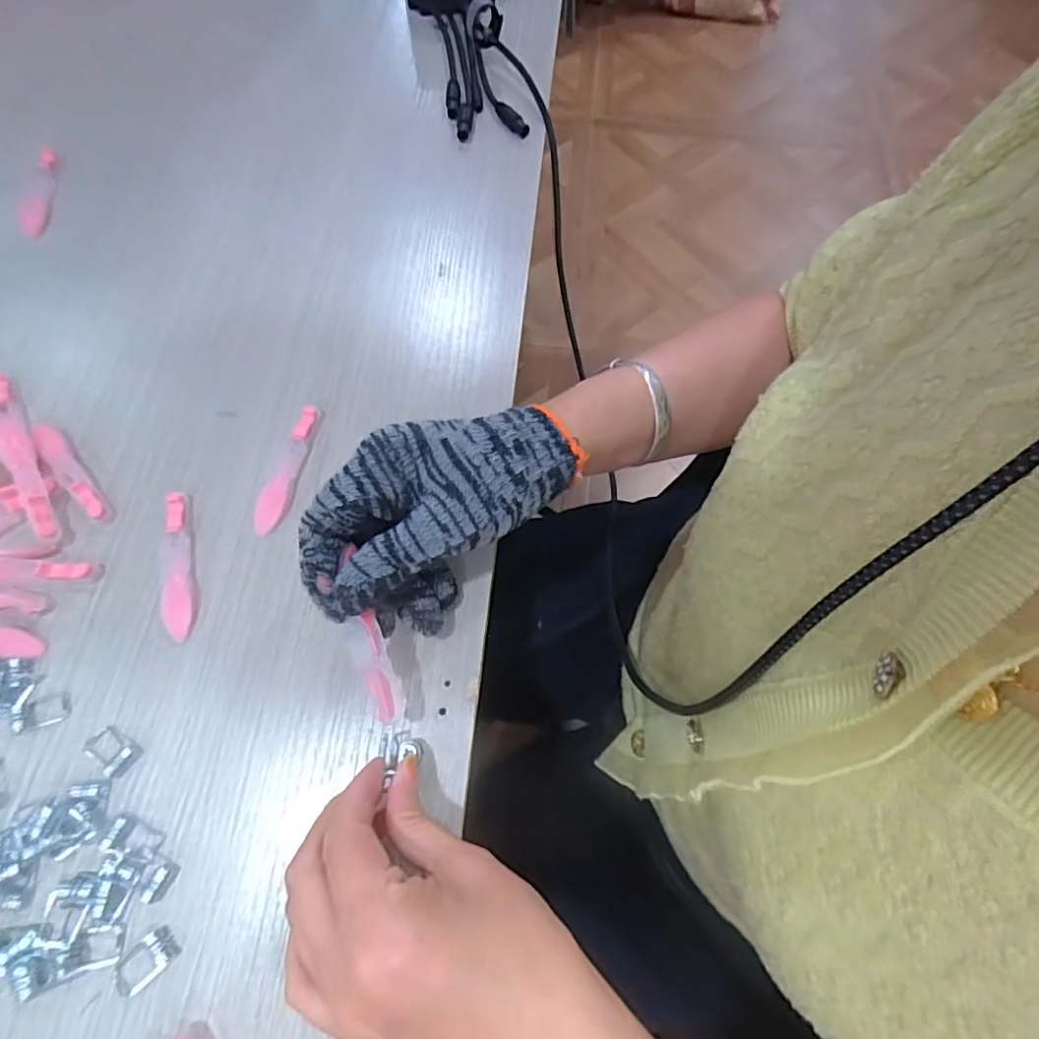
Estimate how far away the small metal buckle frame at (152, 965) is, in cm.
23.8
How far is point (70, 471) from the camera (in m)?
0.311
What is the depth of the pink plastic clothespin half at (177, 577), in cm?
29.8
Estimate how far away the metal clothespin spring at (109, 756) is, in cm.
26.6
